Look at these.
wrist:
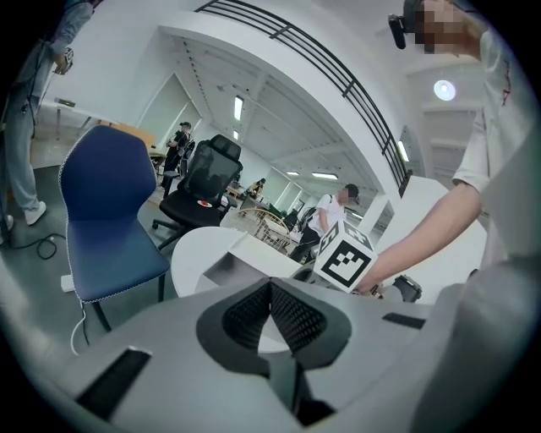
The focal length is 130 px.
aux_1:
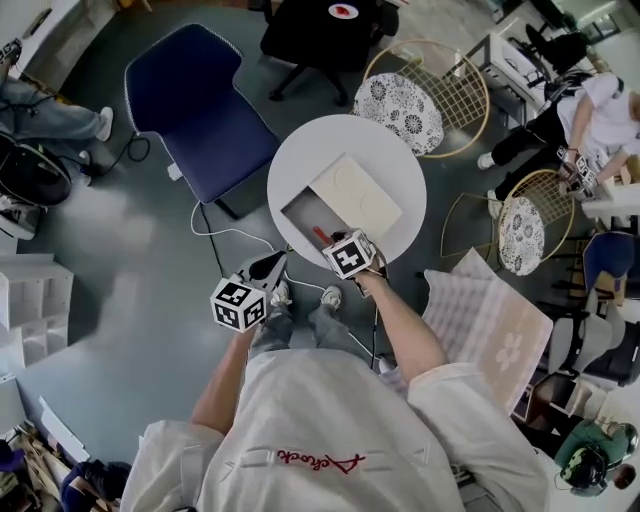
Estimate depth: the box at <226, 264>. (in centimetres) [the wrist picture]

31.5cm

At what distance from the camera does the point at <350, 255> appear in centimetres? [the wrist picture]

14.3cm

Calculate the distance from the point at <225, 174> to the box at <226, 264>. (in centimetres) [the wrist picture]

117.1cm

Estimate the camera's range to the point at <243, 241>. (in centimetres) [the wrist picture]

35.8cm

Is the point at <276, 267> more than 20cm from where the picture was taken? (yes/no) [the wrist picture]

yes

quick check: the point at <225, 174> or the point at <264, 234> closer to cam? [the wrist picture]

the point at <225, 174>

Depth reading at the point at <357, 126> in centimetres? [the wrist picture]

159.7cm

